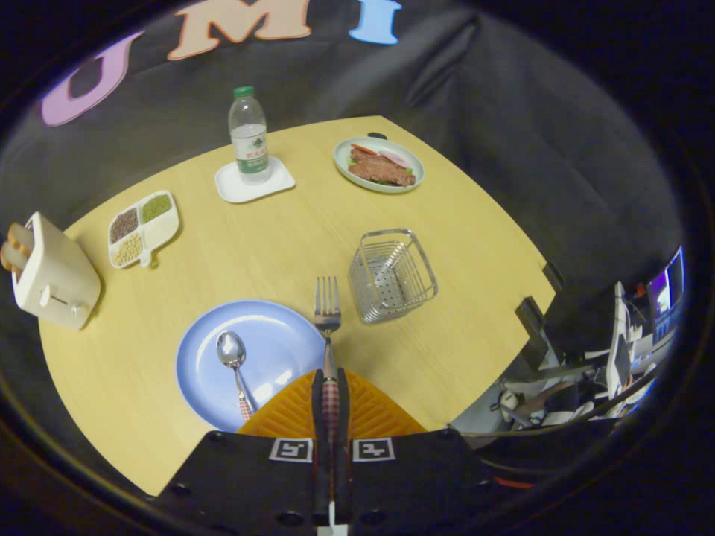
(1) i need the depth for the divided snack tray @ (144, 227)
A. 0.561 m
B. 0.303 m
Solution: B. 0.303 m
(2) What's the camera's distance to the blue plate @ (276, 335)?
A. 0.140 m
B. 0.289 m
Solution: B. 0.289 m
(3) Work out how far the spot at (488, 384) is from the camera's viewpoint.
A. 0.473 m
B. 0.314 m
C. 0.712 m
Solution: B. 0.314 m
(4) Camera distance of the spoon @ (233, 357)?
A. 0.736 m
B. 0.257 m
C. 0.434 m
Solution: B. 0.257 m
